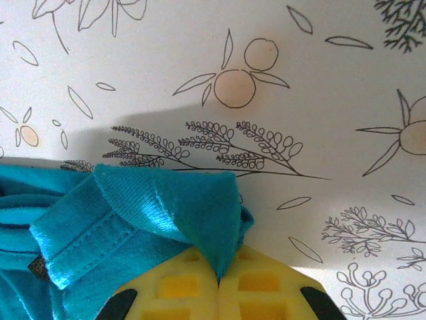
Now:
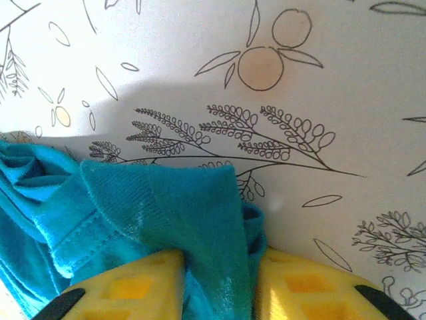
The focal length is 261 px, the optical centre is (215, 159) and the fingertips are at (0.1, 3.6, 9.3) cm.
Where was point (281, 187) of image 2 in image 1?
[257, 193]
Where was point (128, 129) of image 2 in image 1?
[104, 147]
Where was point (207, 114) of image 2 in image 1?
[185, 130]
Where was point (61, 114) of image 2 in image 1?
[27, 134]
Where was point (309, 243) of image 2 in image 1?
[284, 241]
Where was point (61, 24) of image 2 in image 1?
[28, 43]
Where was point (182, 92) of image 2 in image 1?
[160, 110]
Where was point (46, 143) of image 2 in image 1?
[9, 163]
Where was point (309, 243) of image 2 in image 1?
[285, 240]
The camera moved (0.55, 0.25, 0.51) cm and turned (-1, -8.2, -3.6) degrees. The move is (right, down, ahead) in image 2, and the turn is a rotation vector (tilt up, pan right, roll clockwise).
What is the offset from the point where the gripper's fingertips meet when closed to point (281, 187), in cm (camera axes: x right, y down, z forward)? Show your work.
In image 1: (257, 193)
Lens distortion: small
Without the rotation = (257, 193) rotated by (1, 8.2, 3.6) degrees = (294, 193)
Parallax in x = 294 - 281 = 13 px
Pixels from centre = 294 - 215 = 79 px
Depth = (focal length * move right - pixels from centre * move ahead) / parallax = (261 * 0.55 - 79 * 0.51) / 13 = (143.55 - 40.29) / 13 = 103.26 / 13 = 7.9 cm
Right of the camera = (x - centre x) * depth / focal length = (281 - 215) * 7.9 / 261 = 2.0 cm
Down from the camera = (y - centre y) * depth / focal length = (187 - 159) * 7.9 / 261 = 0.8 cm
From the fingertips = (right, down, depth) - fingertips = (2.0, 0.8, 7.9) - (0.1, 3.6, 9.3) = (1.9, -2.8, -1.4) cm
Between the fingers? no
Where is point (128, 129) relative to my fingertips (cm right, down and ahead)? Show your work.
In image 1: (104, 147)
Lens distortion: small
Without the rotation = (104, 147) rotated by (1, 8.2, 3.6) degrees = (147, 138)
Parallax in x = 147 - 128 = 19 px
Pixels from centre = 147 - 215 = -68 px
Depth = (focal length * move right - pixels from centre * move ahead) / parallax = (261 * 0.55 - (-68) * 0.51) / 19 = (143.55 - (-34.68)) / 19 = 178.23 / 19 = 9.4 cm
Right of the camera = (x - centre x) * depth / focal length = (128 - 215) * 9.4 / 261 = -3.1 cm
Down from the camera = (y - centre y) * depth / focal length = (129 - 159) * 9.4 / 261 = -1.1 cm
From the fingertips = (right, down, depth) - fingertips = (-3.1, -1.1, 9.4) - (0.1, 3.6, 9.3) = (-3.2, -4.7, 0.1) cm
Between the fingers? no
